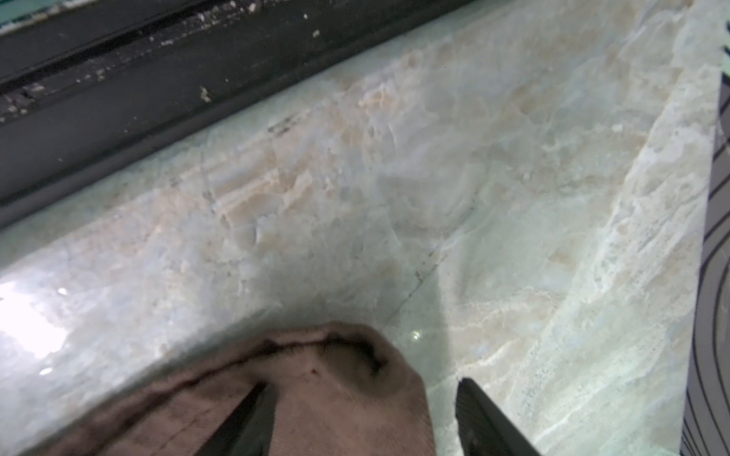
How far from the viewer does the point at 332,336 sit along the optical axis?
98 mm

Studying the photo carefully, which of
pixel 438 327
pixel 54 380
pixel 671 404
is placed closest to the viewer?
pixel 54 380

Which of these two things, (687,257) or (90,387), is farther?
(687,257)

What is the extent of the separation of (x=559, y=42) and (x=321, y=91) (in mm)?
82

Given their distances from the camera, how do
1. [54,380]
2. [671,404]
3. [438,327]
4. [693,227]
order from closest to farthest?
[54,380], [438,327], [693,227], [671,404]

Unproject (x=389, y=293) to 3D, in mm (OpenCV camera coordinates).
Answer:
(8, 22, 104)

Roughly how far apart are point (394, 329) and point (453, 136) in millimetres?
66

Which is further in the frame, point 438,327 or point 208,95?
point 438,327

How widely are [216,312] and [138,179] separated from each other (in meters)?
0.038

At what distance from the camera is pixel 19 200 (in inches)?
2.77

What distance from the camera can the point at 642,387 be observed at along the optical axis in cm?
19.6

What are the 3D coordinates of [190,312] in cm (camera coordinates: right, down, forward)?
(-4.9, 2.2, 8.2)

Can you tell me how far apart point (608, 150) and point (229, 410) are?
0.163m

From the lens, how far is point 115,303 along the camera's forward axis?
7.5 centimetres

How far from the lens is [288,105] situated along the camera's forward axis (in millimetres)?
77

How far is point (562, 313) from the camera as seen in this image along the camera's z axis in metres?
0.142

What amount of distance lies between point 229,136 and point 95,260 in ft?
0.139

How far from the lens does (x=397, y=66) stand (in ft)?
0.268

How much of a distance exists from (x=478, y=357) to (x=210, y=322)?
108mm

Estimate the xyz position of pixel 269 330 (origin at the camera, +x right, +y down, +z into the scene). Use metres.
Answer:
(-0.030, 0.030, 0.092)

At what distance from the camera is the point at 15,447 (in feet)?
0.254

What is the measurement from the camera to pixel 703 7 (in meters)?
0.113

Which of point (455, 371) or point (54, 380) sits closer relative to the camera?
point (54, 380)
